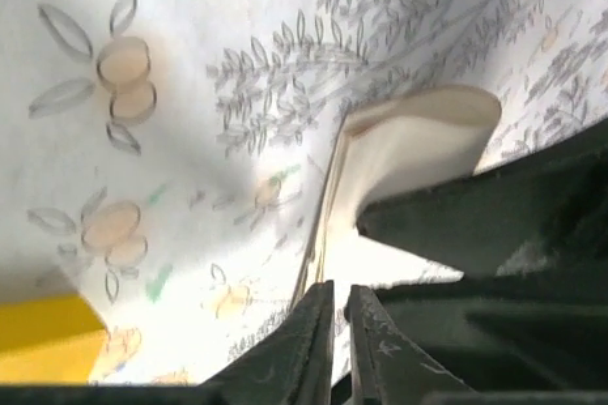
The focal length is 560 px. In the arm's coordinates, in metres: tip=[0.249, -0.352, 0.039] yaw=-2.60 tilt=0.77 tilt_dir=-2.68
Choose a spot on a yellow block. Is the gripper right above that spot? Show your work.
Yellow block: at (32, 342)
Going straight down, the gripper lands at: (273, 233)
Error right in the picture ~ -0.062 m
Error up in the picture ~ 0.033 m (measured in the arm's xy plane; from this camera angle, the point appears below the landing spot)
Picture right, in the arm's axes = (cos(yaw), sin(yaw)) = (cos(-2.60), sin(-2.60)) = (-0.857, -0.516)
Picture up, in the arm's axes = (-sin(yaw), cos(yaw)) = (0.516, -0.857)
Move = error right * picture right + error up * picture up = -0.062 * (-0.857, -0.516) + 0.033 * (0.516, -0.857) = (0.070, 0.004) m
Goal = tip + move = (0.249, -0.352) + (0.070, 0.004) = (0.319, -0.348) m
Length of the move = sqrt(0.070**2 + 0.004**2) = 0.070 m
Lined up (within 0.02 m)? 0.070 >= 0.02, so no
